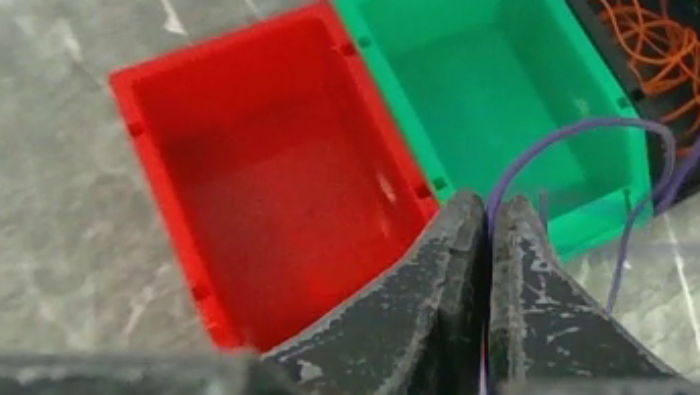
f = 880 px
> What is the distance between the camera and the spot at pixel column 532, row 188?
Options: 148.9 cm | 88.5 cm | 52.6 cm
52.6 cm
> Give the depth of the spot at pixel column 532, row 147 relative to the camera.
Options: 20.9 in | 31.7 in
20.9 in
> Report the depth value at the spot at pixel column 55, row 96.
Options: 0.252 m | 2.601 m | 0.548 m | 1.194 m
0.548 m
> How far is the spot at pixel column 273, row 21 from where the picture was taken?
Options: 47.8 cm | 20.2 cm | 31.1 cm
47.8 cm
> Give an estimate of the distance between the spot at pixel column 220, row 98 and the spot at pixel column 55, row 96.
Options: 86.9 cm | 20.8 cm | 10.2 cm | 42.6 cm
10.2 cm
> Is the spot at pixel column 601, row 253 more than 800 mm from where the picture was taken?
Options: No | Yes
No
